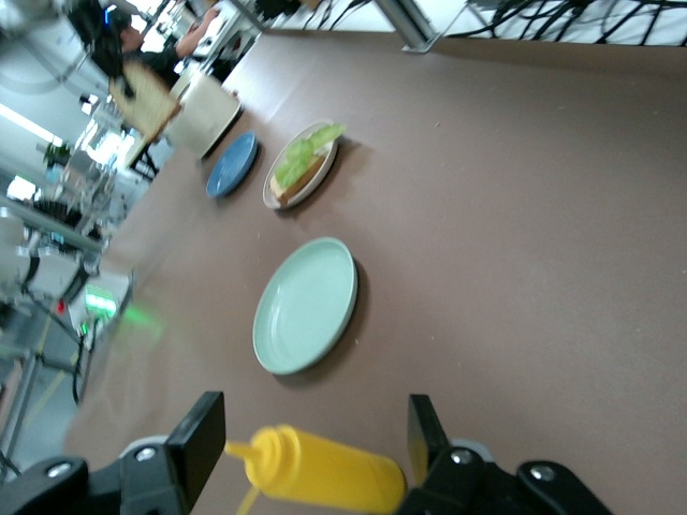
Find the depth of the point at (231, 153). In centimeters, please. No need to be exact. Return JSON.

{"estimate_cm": 113}

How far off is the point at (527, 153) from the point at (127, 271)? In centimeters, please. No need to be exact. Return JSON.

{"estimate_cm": 130}

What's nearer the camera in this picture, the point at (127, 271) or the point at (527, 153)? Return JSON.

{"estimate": "point at (527, 153)"}

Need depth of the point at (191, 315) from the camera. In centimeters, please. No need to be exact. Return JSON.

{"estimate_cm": 86}

